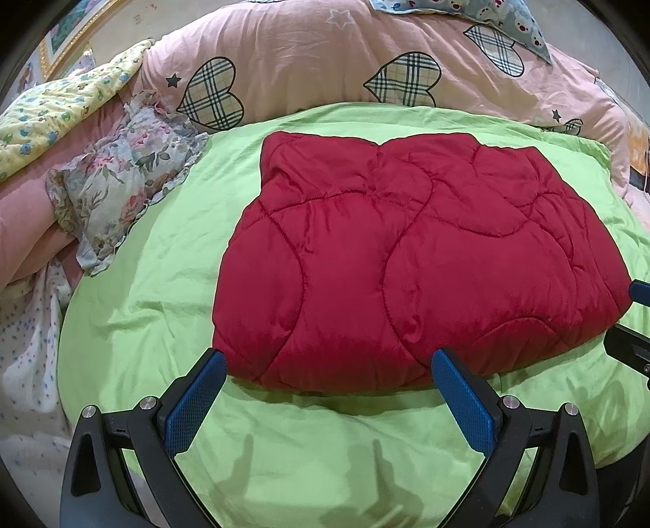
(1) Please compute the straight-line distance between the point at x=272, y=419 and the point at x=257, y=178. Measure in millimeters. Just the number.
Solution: 415
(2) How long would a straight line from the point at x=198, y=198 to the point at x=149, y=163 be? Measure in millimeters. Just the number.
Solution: 184
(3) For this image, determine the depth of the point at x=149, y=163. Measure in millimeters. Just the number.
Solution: 432
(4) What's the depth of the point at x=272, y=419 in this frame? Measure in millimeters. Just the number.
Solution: 206
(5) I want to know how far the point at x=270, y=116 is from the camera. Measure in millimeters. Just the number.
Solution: 529
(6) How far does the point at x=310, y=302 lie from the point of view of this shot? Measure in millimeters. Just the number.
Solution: 186
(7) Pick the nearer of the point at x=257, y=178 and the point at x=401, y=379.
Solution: point at x=401, y=379
